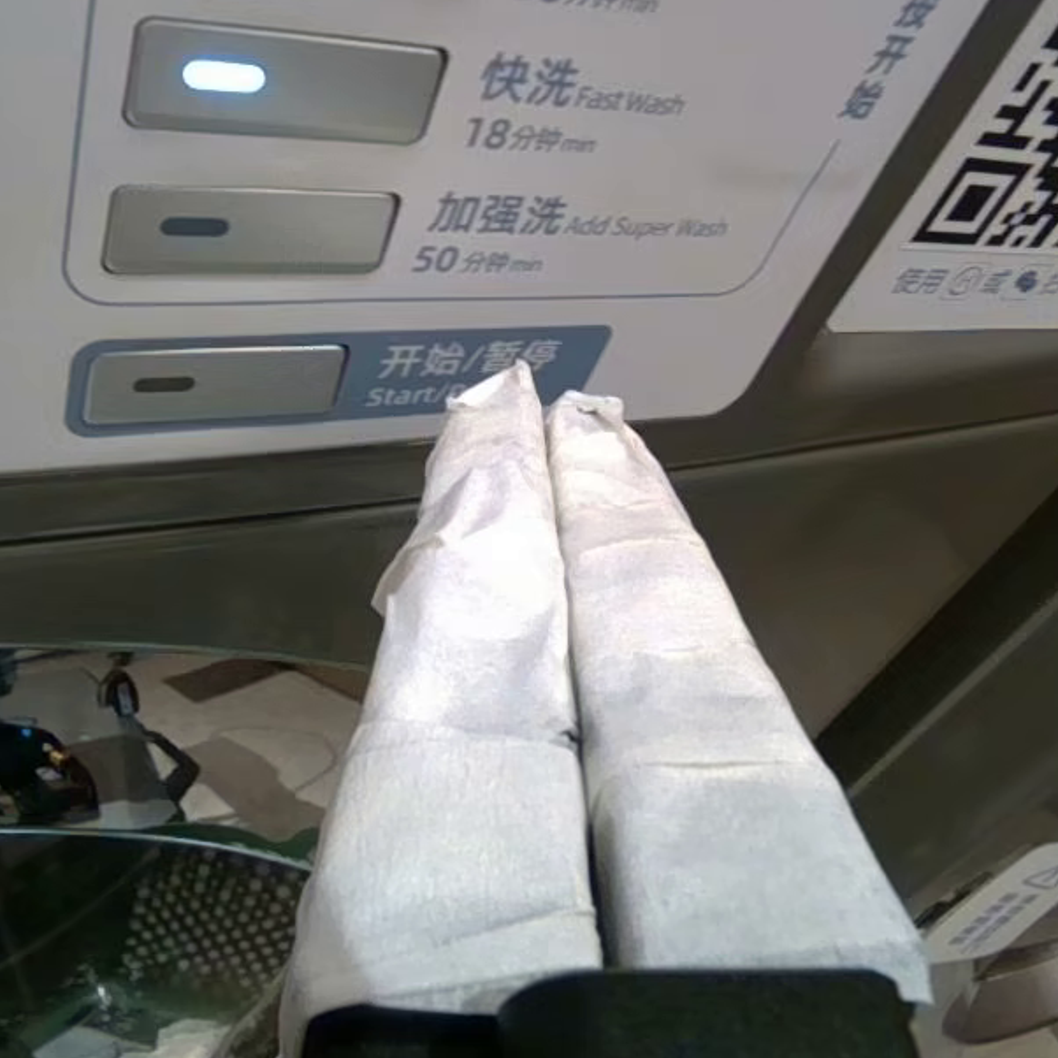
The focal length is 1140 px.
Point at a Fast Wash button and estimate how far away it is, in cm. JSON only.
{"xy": [282, 83], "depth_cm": 9.9}
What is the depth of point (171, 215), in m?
0.104
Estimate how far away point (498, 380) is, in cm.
13.5
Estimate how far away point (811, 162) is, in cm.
13.3
